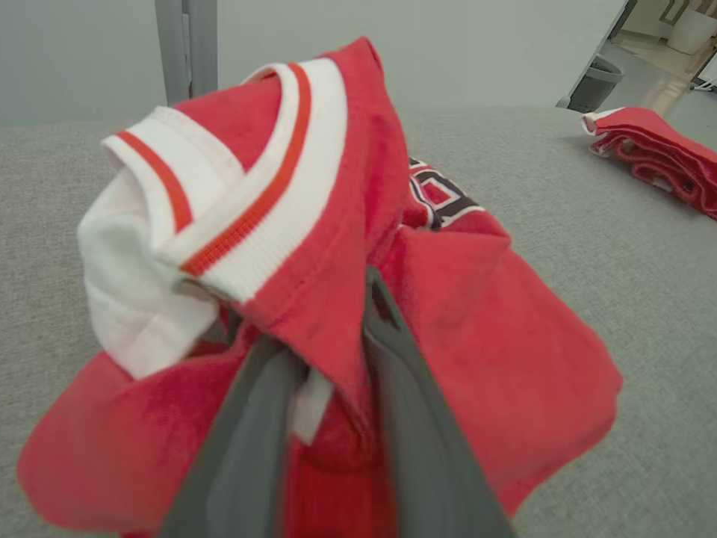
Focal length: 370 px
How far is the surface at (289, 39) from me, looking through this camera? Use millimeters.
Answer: 532 mm
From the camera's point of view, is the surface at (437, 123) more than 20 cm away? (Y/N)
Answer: Y
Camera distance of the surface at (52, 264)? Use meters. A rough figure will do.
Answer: 0.15 m
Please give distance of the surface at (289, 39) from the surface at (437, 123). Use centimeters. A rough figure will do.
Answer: 33 cm
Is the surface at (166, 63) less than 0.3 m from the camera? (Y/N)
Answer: N
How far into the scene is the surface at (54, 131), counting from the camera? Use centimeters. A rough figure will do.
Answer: 22 cm
